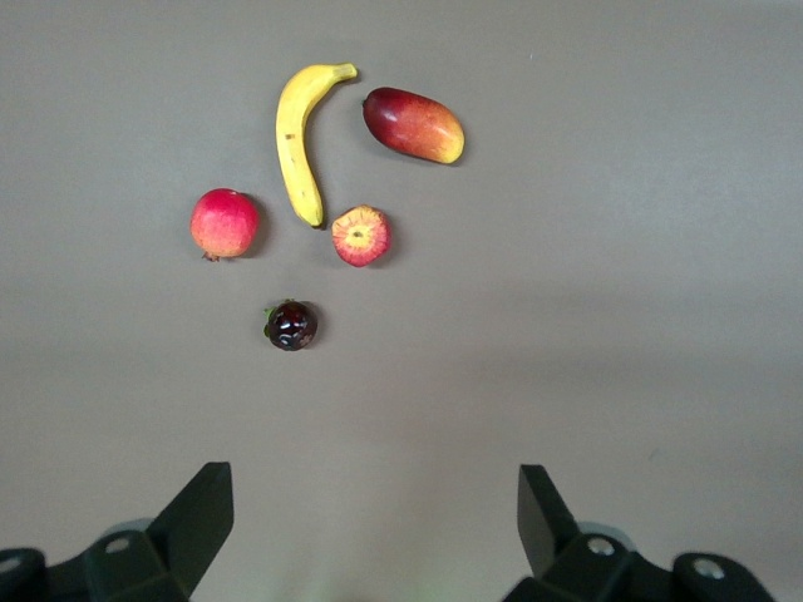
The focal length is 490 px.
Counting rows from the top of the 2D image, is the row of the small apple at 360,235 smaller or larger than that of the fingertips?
The row number is smaller for the small apple at 360,235.

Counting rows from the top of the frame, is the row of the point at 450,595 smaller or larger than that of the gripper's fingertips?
The row number is larger for the point at 450,595.

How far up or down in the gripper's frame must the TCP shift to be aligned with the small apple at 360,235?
Shift 0.108 m up.

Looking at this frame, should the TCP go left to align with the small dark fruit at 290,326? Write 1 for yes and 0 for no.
1

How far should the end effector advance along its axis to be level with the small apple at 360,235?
The small apple at 360,235 is 0.390 m ahead.

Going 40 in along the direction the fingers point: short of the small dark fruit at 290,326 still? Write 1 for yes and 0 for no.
0

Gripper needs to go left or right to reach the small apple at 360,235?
Left.

